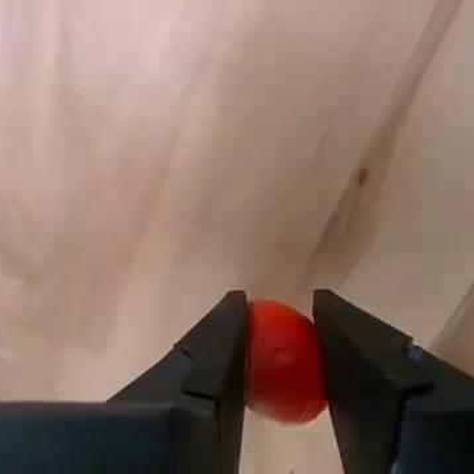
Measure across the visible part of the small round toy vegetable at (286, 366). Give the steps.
Real size ≈ 2.5 cm
Opposite edges: (284, 421), (290, 307)
Apparent size = √((290 − 284)² + (421 − 307)²) = 114 px
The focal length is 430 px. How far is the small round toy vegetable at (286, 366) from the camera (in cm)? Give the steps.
Depth = focal length × real size ÷ apparent size = 430 × 2.5 ÷ 114 = 9.4 cm
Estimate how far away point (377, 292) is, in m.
0.13
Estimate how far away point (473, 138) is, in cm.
10.9
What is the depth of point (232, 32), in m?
0.10
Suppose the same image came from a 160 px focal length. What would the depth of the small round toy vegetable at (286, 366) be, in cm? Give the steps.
Depth = focal length × real size ÷ apparent size = 160 × 2.5 ÷ 114 = 3.5 cm
